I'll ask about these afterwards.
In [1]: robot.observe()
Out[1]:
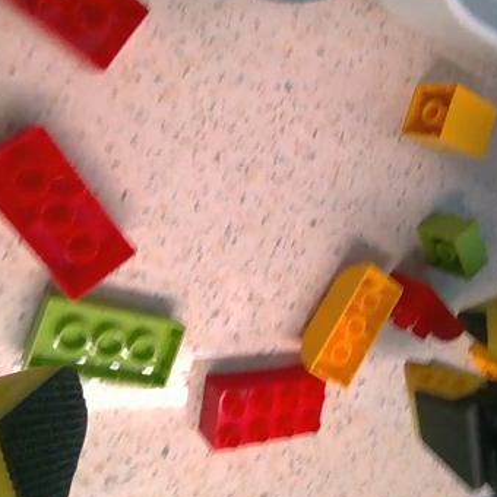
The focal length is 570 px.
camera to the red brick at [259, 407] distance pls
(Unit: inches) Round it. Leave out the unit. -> 11
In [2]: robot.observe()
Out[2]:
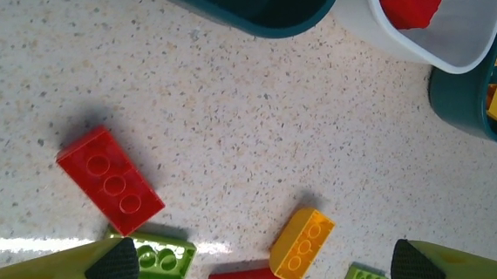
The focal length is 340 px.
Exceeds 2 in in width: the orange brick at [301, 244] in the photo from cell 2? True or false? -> false
